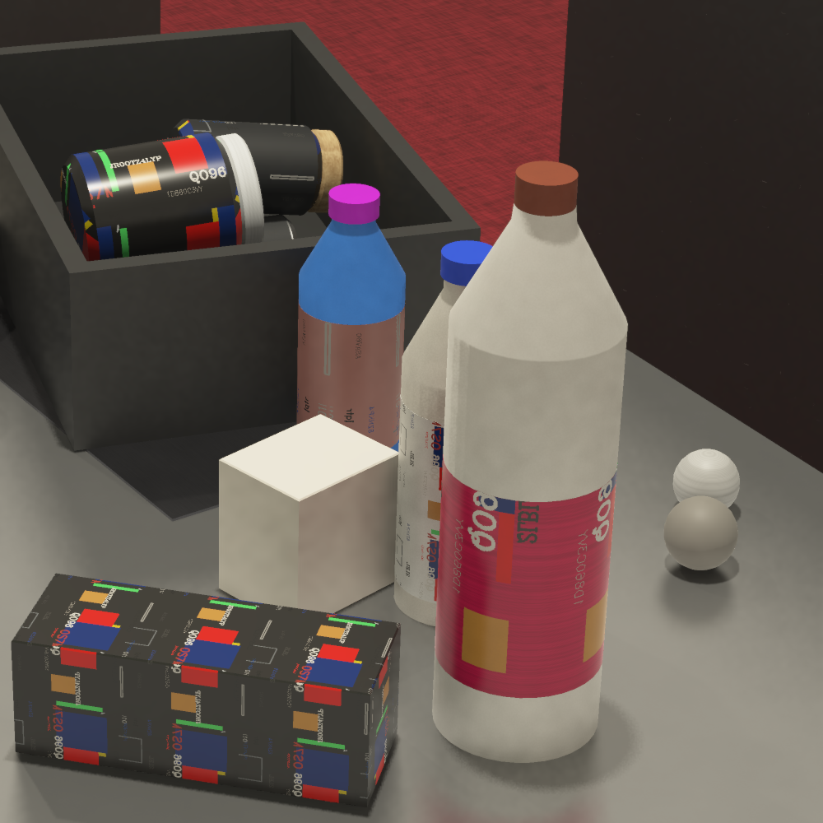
The direct distance between the box near (x=206, y=689) and the jar near (x=163, y=197) works out to 0.5 m.
The jar near (x=163, y=197) has a depth from the camera of 1.8 m.
In this image, the depth of the bottle near (x=352, y=321) is roughly 1.7 m.
From where the picture was taken, the box near (x=206, y=689) is about 1.4 m away.
Point (x=397, y=168) has a depth from the camera of 1.9 m.
The estimated depth of point (x=567, y=89) from the camera is 2.4 m.
